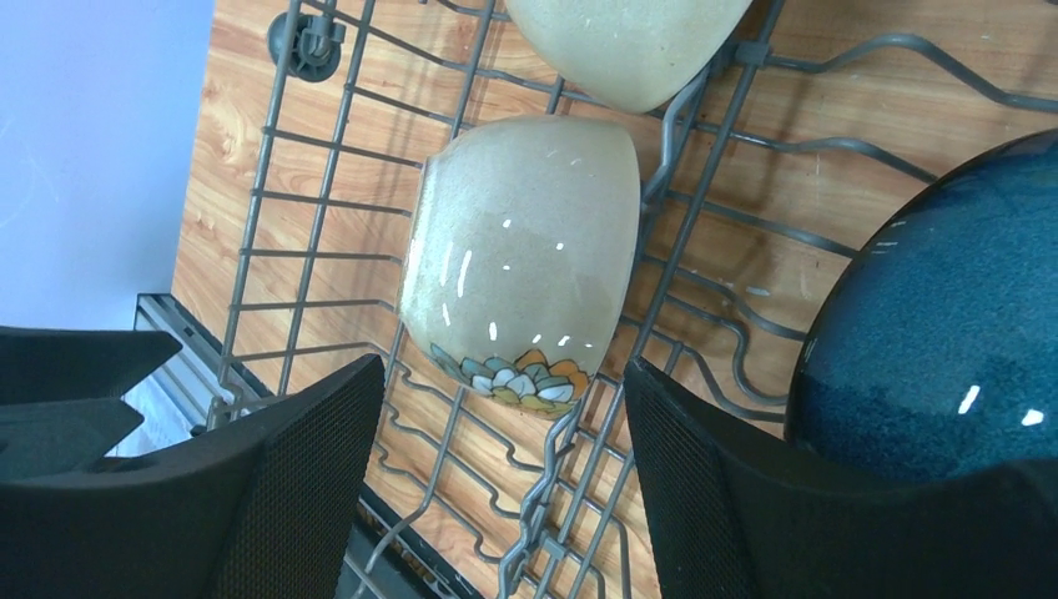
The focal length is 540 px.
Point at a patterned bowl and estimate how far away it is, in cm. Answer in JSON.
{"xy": [527, 212], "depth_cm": 15.6}
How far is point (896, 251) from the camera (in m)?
0.106
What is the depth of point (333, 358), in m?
0.377
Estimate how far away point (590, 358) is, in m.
0.161
